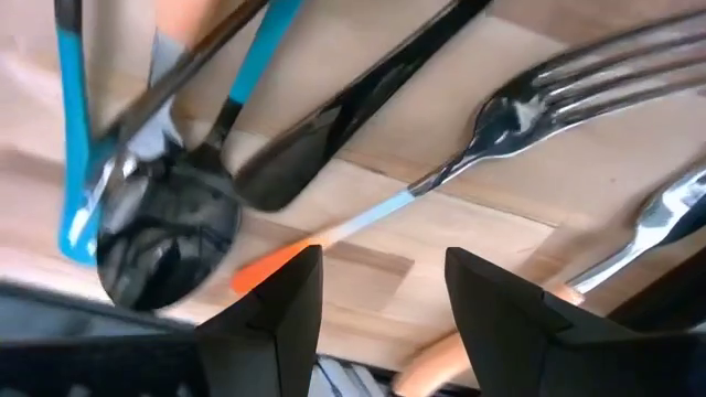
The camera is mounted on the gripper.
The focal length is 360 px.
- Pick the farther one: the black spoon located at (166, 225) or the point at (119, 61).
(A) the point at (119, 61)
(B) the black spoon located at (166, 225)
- B
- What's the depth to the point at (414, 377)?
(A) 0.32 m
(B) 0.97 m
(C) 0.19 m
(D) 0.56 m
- C
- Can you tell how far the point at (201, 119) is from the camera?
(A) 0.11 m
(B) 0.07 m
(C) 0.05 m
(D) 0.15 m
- A
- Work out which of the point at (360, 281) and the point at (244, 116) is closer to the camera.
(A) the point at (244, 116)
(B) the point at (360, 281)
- A
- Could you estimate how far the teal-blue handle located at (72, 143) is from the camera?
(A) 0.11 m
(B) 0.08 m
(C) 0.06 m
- A
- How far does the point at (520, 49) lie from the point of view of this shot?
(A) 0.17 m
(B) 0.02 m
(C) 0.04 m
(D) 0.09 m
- D
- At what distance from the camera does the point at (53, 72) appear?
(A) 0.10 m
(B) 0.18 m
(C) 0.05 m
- A
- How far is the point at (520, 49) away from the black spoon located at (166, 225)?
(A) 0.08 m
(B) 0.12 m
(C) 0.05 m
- B
